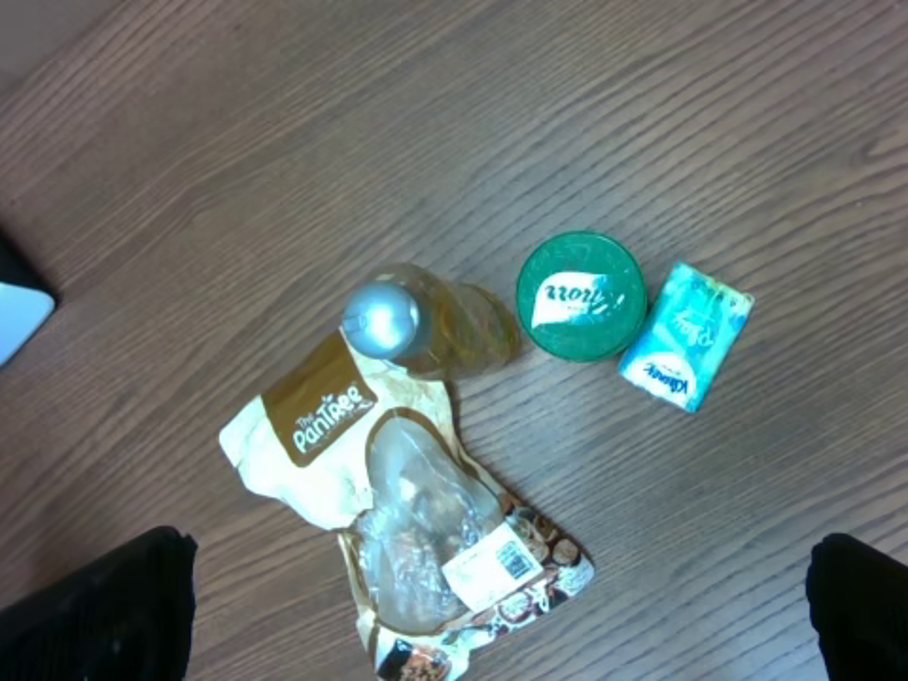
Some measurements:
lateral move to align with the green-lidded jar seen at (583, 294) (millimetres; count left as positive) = -31
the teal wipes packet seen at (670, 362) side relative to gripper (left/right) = right
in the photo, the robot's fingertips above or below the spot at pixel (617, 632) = above
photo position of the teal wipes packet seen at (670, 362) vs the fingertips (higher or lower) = higher
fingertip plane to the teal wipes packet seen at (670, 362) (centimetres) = 24.3
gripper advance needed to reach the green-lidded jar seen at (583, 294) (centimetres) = 20.9
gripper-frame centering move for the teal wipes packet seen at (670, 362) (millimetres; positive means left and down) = (-86, 87)
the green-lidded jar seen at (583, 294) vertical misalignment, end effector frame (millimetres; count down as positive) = 34
